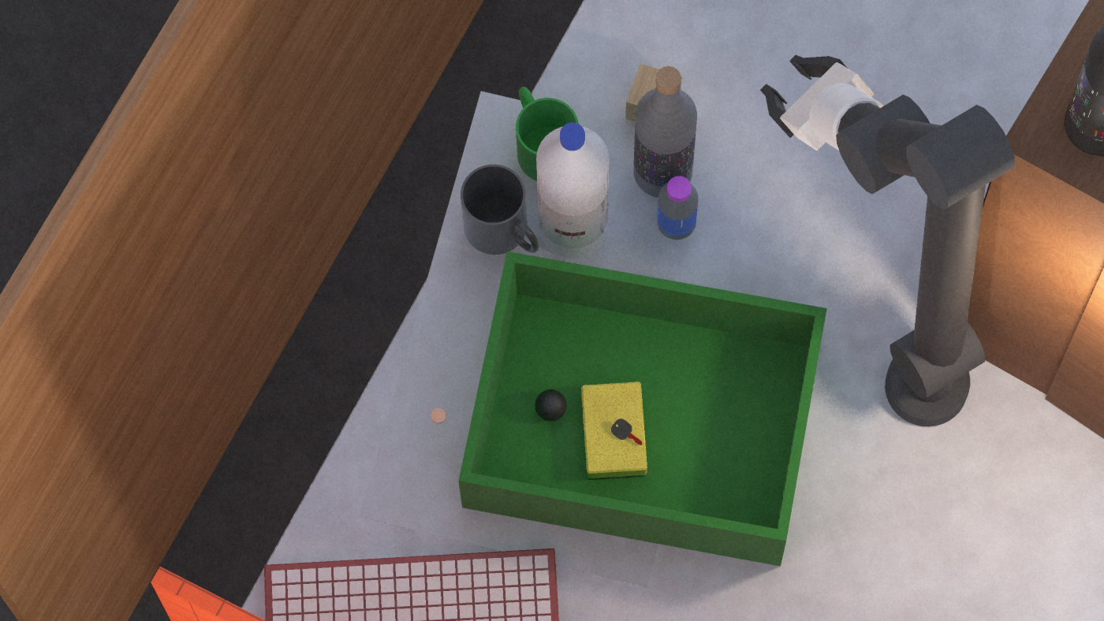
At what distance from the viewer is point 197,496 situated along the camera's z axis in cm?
480.5

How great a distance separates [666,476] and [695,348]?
17.1cm

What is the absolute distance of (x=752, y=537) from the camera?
3837 mm

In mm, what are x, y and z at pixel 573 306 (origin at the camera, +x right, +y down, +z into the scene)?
(27, -4, 4046)

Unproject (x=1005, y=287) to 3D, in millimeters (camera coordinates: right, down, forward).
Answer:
(535, -27, 3775)

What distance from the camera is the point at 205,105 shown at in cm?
395.0

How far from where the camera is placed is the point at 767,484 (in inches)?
156.17

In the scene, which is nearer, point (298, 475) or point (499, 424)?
point (499, 424)

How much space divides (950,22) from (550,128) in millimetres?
543

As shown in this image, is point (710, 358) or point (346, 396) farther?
point (346, 396)

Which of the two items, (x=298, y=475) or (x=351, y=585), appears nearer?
(x=351, y=585)

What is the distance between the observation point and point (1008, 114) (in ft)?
13.550

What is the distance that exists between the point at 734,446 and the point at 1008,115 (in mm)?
575

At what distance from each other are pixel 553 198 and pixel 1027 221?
61.7 cm

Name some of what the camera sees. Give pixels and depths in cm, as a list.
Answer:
- key (624, 431): 394.8 cm
- bottle (572, 191): 384.9 cm

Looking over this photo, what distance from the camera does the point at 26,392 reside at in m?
3.803

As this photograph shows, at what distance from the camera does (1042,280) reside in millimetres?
3694

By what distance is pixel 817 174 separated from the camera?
410.6 centimetres
